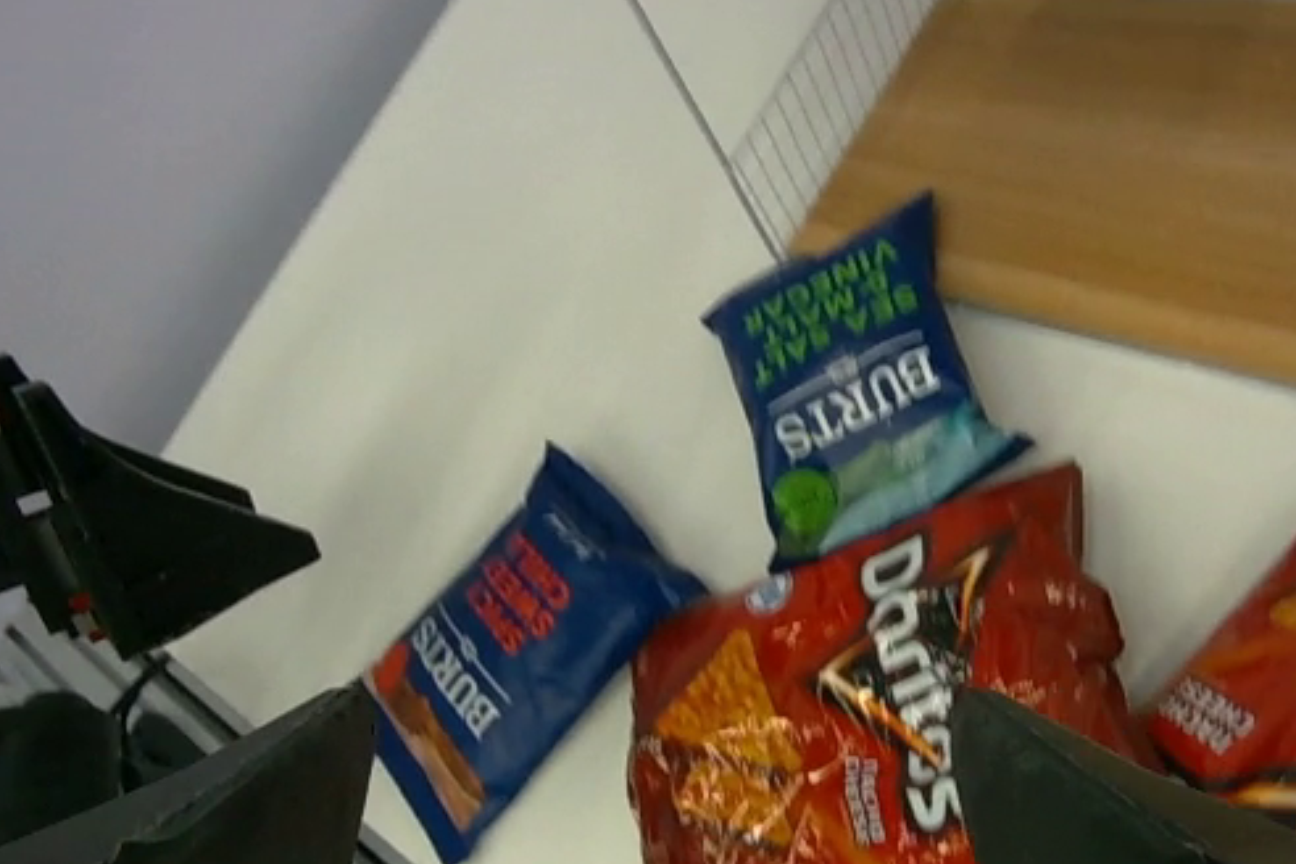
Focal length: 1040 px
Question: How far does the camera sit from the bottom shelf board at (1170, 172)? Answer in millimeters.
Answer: approximately 473 mm

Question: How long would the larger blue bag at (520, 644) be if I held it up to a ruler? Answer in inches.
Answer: approximately 7.5 in

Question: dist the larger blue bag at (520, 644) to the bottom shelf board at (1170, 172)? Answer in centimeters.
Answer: approximately 38.0 cm

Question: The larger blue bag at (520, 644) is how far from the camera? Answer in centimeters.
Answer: approximately 51.5 cm

